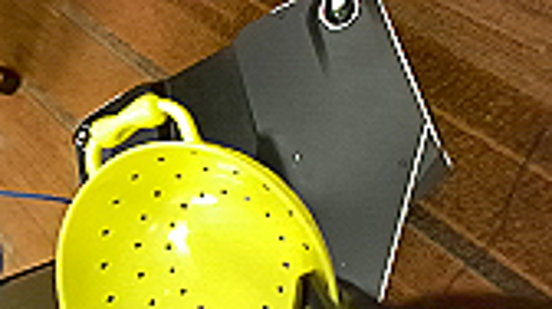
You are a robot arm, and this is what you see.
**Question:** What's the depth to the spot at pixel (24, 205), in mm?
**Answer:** approximately 1124 millimetres

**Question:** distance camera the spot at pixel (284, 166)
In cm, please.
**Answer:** approximately 45.5 centimetres

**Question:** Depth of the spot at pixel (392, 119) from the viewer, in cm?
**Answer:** approximately 39.0 centimetres

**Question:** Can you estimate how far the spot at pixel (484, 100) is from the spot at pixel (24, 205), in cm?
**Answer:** approximately 150.0 centimetres

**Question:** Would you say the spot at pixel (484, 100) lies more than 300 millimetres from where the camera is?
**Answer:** yes

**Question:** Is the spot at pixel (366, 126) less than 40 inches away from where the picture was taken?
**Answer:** yes

